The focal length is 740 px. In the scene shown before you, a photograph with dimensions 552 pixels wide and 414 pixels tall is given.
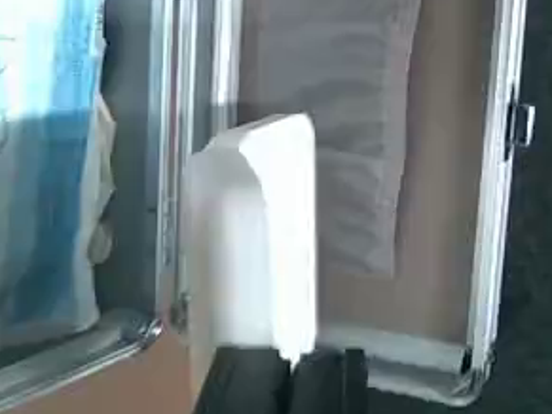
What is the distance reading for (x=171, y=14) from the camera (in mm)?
356

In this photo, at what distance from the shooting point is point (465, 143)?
13.02 inches

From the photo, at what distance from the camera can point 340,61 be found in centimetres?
35.2

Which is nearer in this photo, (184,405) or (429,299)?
(429,299)

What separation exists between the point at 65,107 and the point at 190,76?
62 mm

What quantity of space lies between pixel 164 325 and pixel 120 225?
0.056 metres

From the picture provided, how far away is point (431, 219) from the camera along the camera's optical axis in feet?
1.129

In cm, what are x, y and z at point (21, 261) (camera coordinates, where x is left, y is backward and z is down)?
(11.5, -34.7, 2.4)

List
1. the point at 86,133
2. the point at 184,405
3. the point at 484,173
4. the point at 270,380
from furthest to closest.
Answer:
the point at 184,405 → the point at 86,133 → the point at 484,173 → the point at 270,380

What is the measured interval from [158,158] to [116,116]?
3.1 centimetres

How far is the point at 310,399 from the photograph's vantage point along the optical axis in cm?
13.0

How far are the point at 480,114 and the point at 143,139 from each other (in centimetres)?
16.6

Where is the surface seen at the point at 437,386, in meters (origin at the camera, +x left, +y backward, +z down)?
(-0.075, -0.340, 0.083)

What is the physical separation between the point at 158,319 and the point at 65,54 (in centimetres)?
14.0

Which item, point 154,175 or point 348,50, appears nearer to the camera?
point 348,50

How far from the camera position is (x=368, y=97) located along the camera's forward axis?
347 millimetres

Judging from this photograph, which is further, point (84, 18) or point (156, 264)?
point (156, 264)

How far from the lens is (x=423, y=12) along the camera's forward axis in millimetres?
331

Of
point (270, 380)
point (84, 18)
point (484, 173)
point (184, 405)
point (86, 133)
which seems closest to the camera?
point (270, 380)

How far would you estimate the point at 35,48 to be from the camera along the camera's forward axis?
319mm

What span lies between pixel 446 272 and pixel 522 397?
53.5 centimetres

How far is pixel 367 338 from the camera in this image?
14.54 inches

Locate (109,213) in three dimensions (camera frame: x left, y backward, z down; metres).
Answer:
(0.085, -0.387, 0.003)
